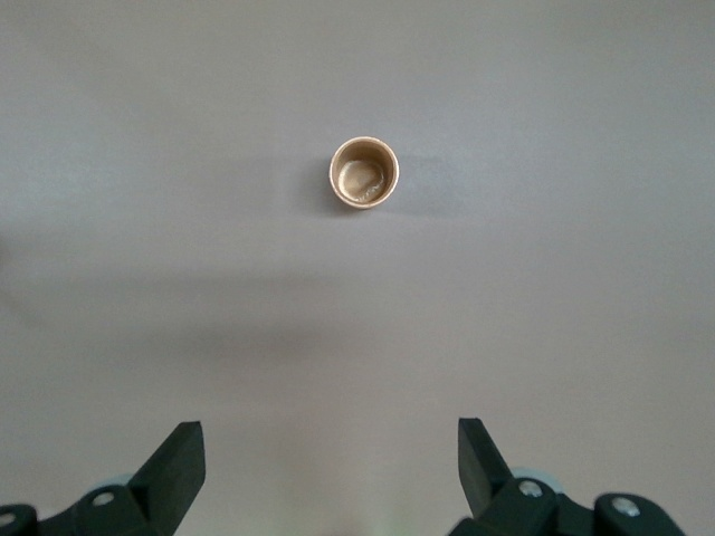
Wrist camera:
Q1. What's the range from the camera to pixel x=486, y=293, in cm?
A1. 65.0 cm

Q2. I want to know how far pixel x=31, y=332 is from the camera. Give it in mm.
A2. 649 mm

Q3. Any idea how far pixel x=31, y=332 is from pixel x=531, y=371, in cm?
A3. 76.6 cm

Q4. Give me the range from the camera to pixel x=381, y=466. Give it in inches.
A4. 27.0 in

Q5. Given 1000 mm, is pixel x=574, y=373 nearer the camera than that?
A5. Yes

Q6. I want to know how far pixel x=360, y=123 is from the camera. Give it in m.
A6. 0.616 m

